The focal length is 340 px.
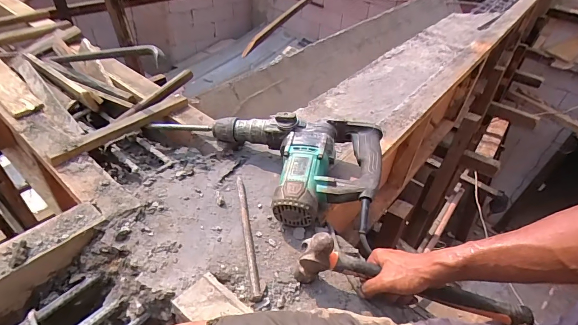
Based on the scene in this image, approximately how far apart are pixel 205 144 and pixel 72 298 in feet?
1.25

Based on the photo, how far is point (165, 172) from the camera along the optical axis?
72.2cm

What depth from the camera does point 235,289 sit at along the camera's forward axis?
539 millimetres

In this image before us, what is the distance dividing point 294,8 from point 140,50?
2.00 m

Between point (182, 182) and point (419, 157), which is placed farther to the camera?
point (419, 157)

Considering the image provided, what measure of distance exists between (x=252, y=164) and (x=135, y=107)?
32.8 cm

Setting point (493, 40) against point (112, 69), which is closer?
point (112, 69)

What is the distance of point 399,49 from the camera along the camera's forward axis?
4.136ft

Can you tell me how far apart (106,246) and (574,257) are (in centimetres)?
65.8

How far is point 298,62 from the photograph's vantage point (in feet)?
4.59

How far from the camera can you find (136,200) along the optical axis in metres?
0.64

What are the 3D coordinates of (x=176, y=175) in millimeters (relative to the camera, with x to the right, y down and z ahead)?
(-235, 26, 713)

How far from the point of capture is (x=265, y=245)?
60.1 centimetres

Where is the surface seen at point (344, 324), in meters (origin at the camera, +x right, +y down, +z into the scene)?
(0.063, 0.185, 0.390)

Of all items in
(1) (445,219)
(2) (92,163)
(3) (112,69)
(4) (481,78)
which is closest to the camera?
(2) (92,163)

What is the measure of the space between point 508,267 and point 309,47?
1112 mm

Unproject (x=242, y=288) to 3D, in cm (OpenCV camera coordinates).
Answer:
(-7.4, 20.1, 54.2)

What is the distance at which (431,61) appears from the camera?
3.952 feet

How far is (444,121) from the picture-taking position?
1.50 meters

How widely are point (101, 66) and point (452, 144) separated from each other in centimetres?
138.9

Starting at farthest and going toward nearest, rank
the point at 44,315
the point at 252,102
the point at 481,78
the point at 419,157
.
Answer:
1. the point at 481,78
2. the point at 419,157
3. the point at 252,102
4. the point at 44,315

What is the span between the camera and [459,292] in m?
0.52

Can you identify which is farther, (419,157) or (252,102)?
(419,157)
